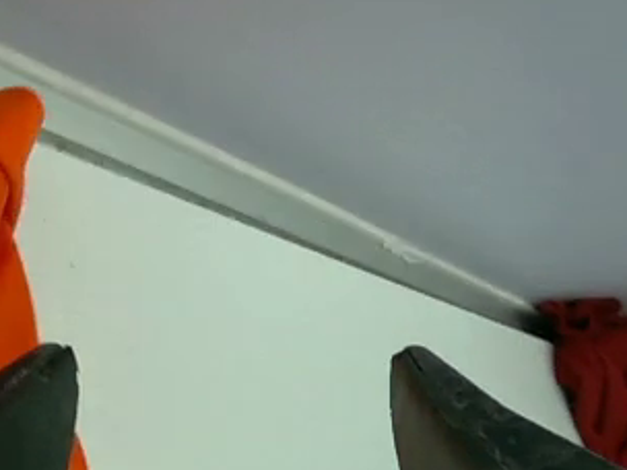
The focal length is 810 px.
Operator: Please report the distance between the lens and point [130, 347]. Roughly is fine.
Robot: It's about 35 centimetres away.
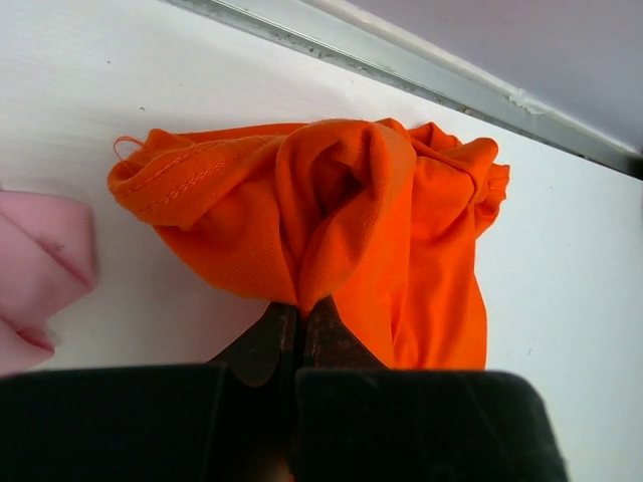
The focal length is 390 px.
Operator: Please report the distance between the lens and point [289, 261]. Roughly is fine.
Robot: It's about 12 centimetres away.
